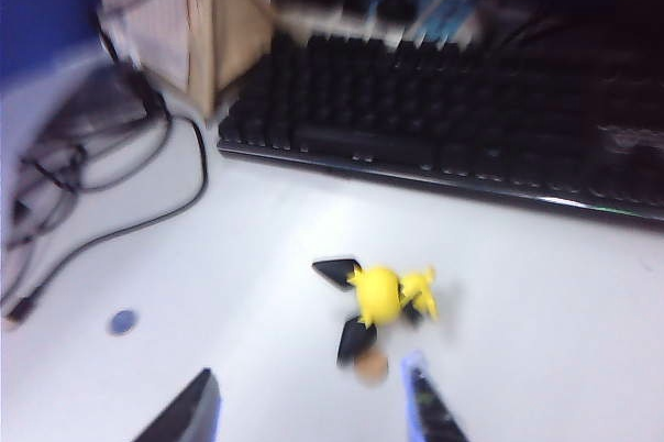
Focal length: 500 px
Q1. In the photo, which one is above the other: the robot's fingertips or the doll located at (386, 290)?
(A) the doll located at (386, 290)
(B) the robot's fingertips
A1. (A) the doll located at (386, 290)

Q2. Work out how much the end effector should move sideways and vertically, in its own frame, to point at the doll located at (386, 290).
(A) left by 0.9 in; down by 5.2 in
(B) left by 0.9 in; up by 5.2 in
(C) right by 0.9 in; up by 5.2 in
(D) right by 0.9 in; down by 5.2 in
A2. (D) right by 0.9 in; down by 5.2 in

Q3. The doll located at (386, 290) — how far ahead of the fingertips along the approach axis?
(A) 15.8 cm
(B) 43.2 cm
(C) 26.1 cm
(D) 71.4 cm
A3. (A) 15.8 cm

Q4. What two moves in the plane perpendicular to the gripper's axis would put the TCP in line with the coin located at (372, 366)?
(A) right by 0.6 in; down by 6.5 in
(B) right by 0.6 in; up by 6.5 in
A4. (A) right by 0.6 in; down by 6.5 in

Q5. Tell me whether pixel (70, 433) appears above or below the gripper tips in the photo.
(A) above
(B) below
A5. (B) below

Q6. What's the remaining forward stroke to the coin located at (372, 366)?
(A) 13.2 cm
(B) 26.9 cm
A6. (A) 13.2 cm

